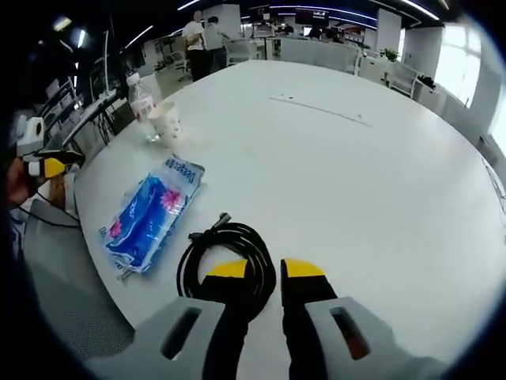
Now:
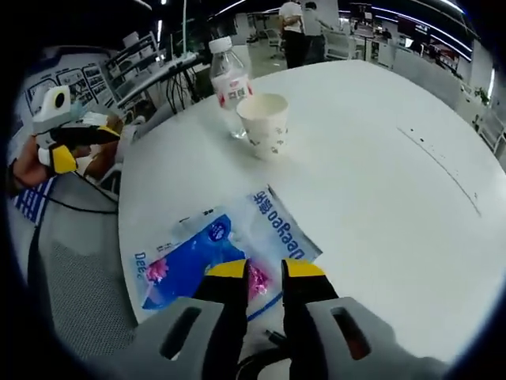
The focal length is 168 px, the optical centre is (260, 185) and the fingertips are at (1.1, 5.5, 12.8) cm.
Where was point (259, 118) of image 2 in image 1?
[159, 116]
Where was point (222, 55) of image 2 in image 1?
[134, 86]
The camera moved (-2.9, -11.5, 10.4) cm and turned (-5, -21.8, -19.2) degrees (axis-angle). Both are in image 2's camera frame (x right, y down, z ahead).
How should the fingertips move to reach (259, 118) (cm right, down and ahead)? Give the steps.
Match in image 1: (159, 116)
Lens distortion: too large to triangulate
Depth by eye ≈ 17.5 cm
Right of the camera ≈ -0.1 cm
Down from the camera ≈ -7.4 cm
Offset = (right, down, depth) - fingertips = (-0.1, -7.4, 17.5) - (1.1, 5.5, 12.8) = (-1.2, -12.9, 4.7) cm
Is that point where the fingertips would close? no
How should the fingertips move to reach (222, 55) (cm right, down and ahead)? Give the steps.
Match in image 1: (134, 86)
Lens distortion: too large to triangulate
Depth by eye ≈ 17.6 cm
Right of the camera ≈ -5.3 cm
Down from the camera ≈ -18.1 cm
Offset = (right, down, depth) - fingertips = (-5.3, -18.1, 17.6) - (1.1, 5.5, 12.8) = (-6.4, -23.6, 4.8) cm
Is that point where the fingertips would close? no
